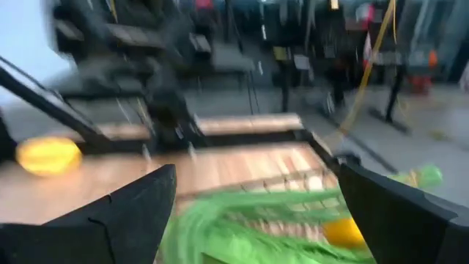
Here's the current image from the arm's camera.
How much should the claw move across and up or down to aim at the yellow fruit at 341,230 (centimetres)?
9.2 right / 12.2 down

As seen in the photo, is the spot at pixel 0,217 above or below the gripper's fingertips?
below

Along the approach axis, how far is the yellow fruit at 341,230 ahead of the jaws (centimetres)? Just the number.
9.3

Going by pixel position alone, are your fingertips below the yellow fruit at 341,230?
no

